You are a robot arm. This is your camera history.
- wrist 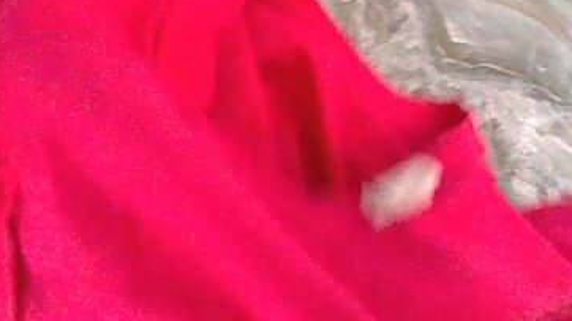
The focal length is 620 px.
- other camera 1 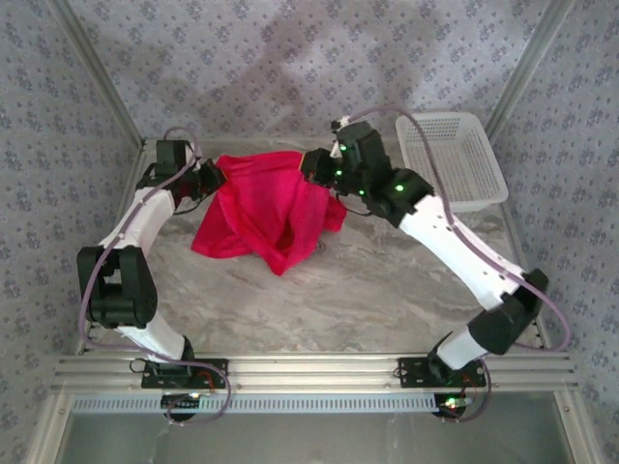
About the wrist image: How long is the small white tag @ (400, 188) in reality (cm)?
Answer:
4.3
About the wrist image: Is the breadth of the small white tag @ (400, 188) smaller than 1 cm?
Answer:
No
